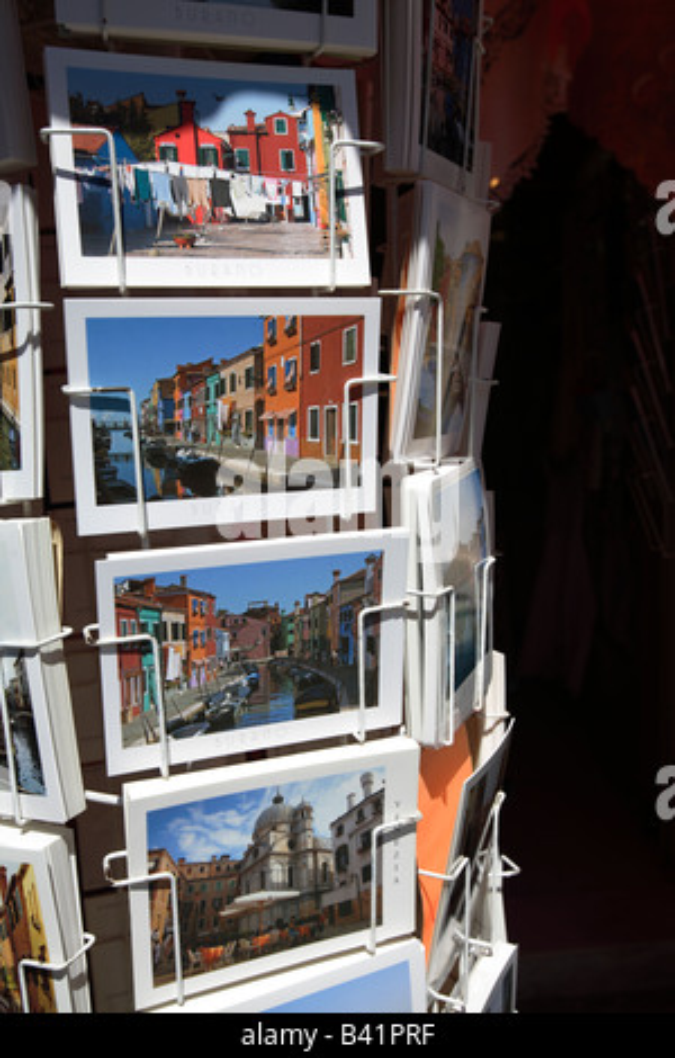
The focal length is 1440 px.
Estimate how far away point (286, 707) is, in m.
0.756
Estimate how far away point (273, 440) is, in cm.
74.7
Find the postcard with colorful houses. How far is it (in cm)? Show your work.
Location: (205, 174)
Edges: (52, 147), (363, 199)
Apparent span = √((363 − 52)² + (199 − 147)²) = 315 px
Physical span ≈ 15.8 cm
Distance = focal length × physical span / apparent span = 1440 × 15.8 / 315 = 72.2 cm
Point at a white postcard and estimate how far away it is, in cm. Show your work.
Location: (221, 410)
Edges: (70, 417), (376, 404)
Apparent span = √((376 − 70)² + (417 − 404)²) = 306 px
Physical span ≈ 15.5 cm
Distance = focal length × physical span / apparent span = 1440 × 15.5 / 306 = 72.9 cm
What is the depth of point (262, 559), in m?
0.738
